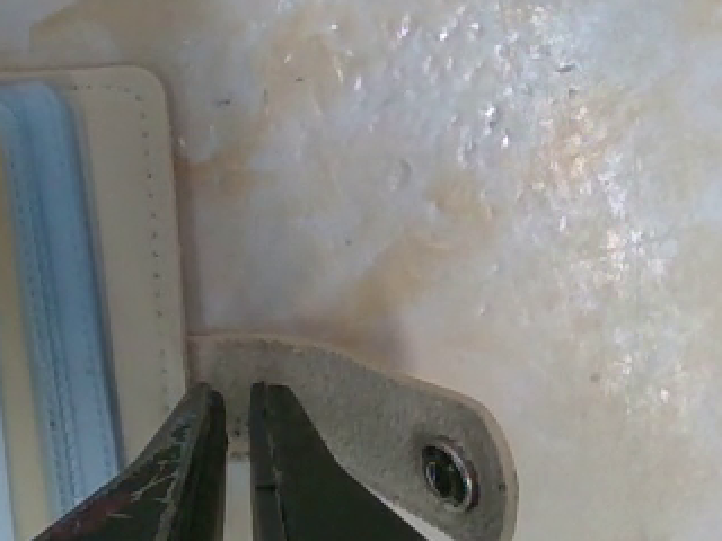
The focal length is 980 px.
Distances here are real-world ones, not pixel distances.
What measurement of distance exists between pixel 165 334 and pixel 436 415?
0.043 m

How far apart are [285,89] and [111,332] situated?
0.045 m

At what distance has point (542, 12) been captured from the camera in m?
0.140

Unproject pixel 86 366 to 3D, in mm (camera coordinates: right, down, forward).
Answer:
(-42, 15, 147)

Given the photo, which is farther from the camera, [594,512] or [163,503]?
[594,512]

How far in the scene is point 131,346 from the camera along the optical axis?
14.8 centimetres

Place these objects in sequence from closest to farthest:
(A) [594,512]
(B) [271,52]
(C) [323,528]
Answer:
(C) [323,528] → (B) [271,52] → (A) [594,512]

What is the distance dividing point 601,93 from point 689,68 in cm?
1.3

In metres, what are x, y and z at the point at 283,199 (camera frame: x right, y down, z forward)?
(-0.012, -0.011, 0.145)

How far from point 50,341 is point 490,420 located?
0.069m

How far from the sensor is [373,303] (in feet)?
0.490

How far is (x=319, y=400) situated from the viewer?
0.152 meters

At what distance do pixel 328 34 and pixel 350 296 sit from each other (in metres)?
0.039

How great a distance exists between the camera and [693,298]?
0.152 metres

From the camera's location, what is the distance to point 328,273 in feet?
0.485

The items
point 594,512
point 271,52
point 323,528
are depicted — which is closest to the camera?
point 323,528

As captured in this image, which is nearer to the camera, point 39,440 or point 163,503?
point 163,503

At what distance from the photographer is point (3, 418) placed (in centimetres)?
14.6

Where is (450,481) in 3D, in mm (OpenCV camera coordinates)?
(13, 33, 154)

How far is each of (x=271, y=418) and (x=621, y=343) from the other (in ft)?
0.190

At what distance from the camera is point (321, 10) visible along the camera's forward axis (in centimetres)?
13.8

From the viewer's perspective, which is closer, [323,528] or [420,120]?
[323,528]

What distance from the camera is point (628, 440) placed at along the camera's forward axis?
157 millimetres
